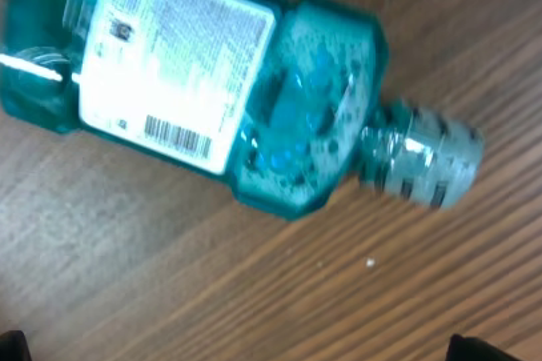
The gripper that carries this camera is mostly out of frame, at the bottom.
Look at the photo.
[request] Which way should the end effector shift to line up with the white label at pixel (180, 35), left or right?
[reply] left
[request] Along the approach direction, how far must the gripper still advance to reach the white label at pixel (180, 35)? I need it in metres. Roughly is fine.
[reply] roughly 0.07 metres
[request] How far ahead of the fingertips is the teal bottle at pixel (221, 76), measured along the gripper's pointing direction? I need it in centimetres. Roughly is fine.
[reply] roughly 7 centimetres
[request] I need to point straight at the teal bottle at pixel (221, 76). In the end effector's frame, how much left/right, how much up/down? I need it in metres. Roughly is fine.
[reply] 0.01 metres left and 0.05 metres up
